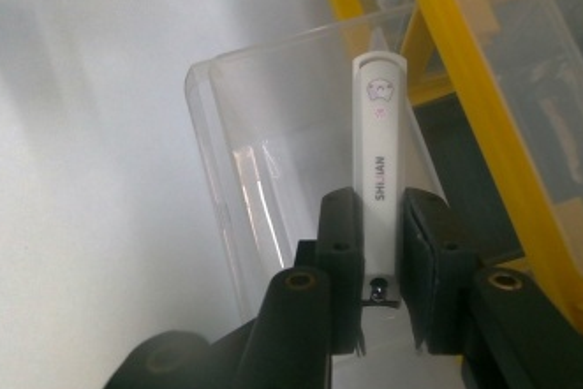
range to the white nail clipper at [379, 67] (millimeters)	89
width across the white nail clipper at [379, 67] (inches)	0.4
